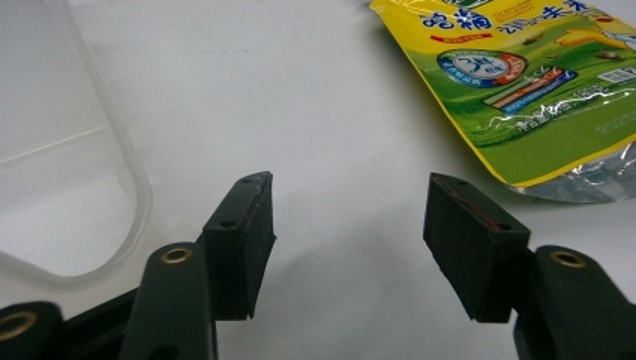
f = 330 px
| sensor-to-surface at (336, 281) distance | 11.3 centimetres. |
| depth of the surface at (611, 32) | 15.5 centimetres. |
| depth of the surface at (192, 234) | 12.4 centimetres. |
| range to the surface at (416, 87) | 17.9 centimetres. |
| the surface at (611, 35) → the surface at (411, 263) length | 14.6 centimetres. |
| depth to the surface at (611, 35) | 15.1 centimetres. |
